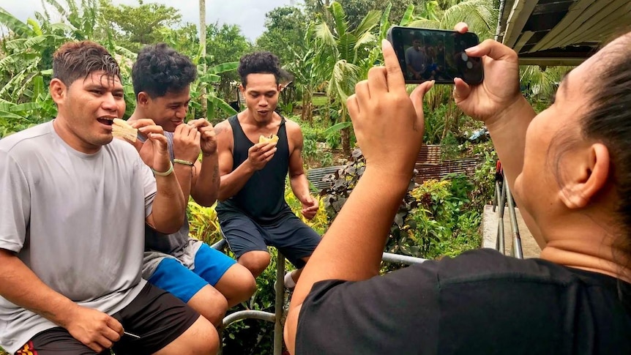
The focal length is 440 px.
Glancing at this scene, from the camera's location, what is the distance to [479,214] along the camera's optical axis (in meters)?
6.99

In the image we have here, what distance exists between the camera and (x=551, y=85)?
1066cm

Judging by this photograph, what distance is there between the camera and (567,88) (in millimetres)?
799

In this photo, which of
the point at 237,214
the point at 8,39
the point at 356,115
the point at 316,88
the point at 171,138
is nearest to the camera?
the point at 356,115

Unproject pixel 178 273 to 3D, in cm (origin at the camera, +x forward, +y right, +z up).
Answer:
(214, -66, -46)

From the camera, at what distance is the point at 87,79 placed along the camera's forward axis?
6.49ft

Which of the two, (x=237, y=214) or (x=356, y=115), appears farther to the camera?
(x=237, y=214)

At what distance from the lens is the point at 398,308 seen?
0.71 m

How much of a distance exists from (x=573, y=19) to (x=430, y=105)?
914 centimetres

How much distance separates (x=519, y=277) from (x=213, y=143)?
205 cm

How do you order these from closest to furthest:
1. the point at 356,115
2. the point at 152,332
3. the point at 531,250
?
the point at 356,115 < the point at 152,332 < the point at 531,250

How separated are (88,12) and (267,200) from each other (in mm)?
7785

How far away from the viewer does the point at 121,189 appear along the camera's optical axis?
2.00 meters

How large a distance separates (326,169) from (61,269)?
821 centimetres

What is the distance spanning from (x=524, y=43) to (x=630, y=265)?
10.8 ft

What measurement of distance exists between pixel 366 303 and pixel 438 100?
449 inches

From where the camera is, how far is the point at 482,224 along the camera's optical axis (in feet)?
17.9

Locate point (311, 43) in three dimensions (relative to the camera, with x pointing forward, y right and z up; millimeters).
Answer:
(15742, -143, 4762)

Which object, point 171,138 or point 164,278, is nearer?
point 164,278

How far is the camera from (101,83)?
2014 millimetres

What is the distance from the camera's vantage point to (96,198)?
74.4 inches

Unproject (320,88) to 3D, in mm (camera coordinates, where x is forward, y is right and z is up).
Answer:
(19359, 240, 3904)
